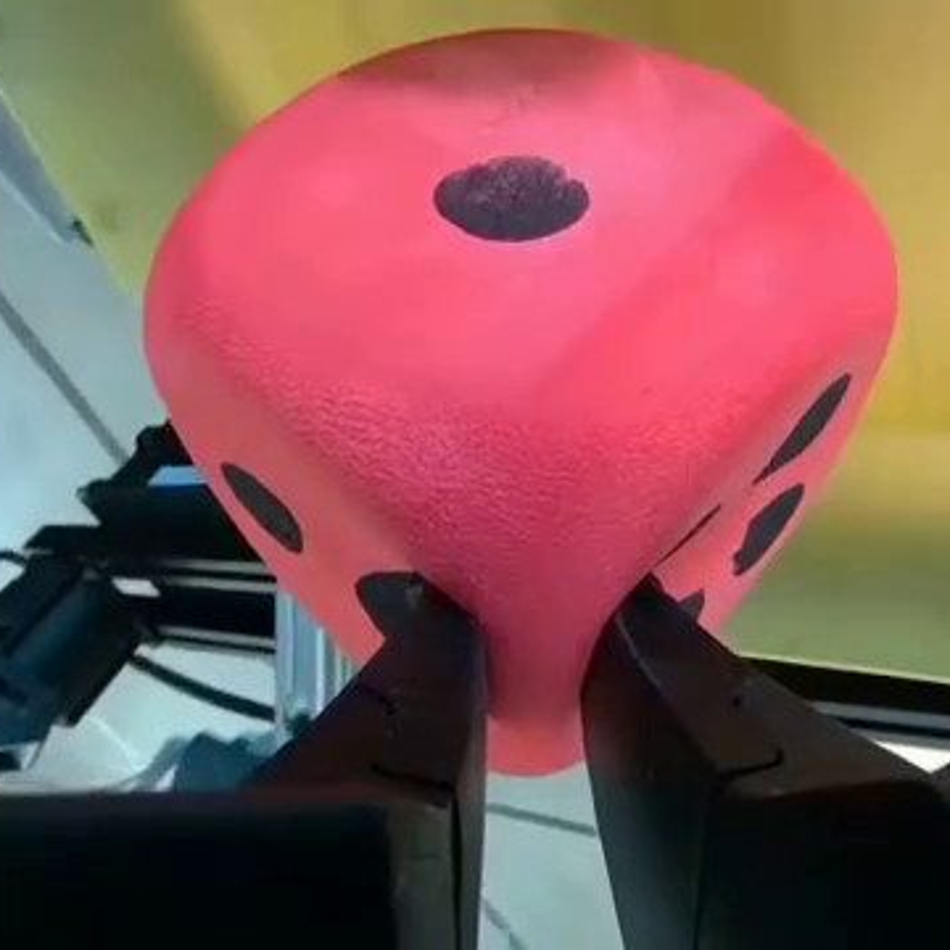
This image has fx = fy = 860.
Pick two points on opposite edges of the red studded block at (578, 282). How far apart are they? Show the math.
Real size ≈ 9.0 cm
Endpoints: (280, 580), (762, 99)
Apparent size = √((762 - 280)² + (580 - 99)²) = 681 px
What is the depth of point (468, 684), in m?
0.074
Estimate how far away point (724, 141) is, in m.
0.103
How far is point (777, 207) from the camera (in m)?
0.098
